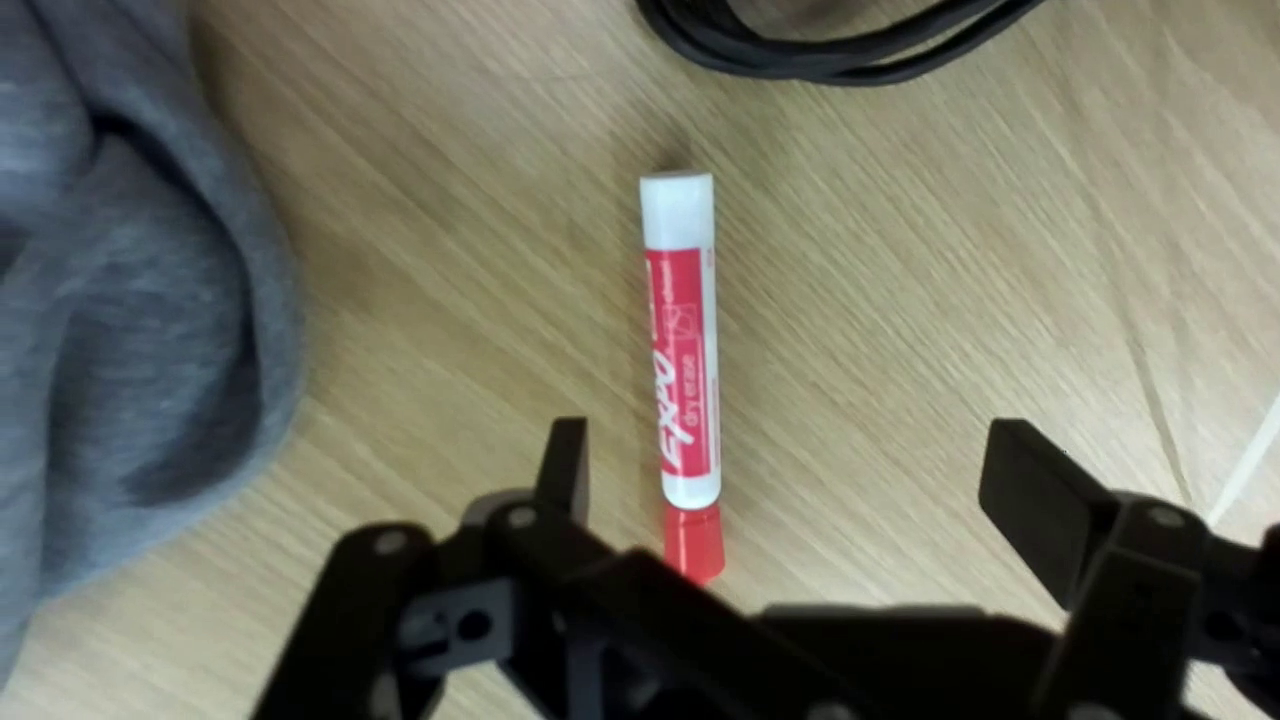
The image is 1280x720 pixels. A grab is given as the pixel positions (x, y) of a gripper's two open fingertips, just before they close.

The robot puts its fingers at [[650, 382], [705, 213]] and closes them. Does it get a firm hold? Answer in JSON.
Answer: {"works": false, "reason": "too_narrow"}

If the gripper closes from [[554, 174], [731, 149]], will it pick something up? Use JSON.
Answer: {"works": false, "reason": "off_balance"}

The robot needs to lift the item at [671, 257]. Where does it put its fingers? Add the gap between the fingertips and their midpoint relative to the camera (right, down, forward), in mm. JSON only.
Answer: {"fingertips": [[615, 389], [750, 374]], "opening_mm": 38, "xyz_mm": [11, 6, 205]}

